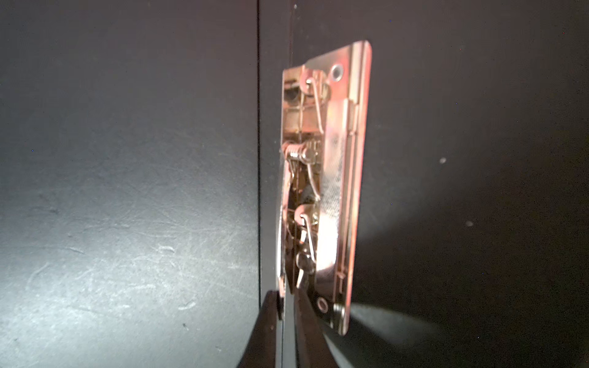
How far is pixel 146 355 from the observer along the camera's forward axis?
0.115 m

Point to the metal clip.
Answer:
(331, 175)

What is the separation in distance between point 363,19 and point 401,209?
6.7 centimetres

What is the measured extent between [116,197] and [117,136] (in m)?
0.027

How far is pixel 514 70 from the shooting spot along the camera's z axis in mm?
51

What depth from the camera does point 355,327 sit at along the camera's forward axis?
0.339 feet

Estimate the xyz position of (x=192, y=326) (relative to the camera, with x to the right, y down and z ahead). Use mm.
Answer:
(-52, 75, 116)

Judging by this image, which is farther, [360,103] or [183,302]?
[183,302]

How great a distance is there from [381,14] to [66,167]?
0.143 m

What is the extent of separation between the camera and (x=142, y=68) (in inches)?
3.56

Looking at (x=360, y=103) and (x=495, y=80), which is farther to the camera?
(x=360, y=103)

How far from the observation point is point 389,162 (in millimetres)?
77

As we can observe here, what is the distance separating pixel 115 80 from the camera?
9.0 centimetres

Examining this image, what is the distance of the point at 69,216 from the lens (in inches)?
3.89

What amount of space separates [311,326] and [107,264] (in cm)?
10.5

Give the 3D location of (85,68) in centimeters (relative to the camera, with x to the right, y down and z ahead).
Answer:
(-8.5, -4.6, 8.8)

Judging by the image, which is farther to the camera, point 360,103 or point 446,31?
point 360,103

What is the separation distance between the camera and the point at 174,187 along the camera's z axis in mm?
102
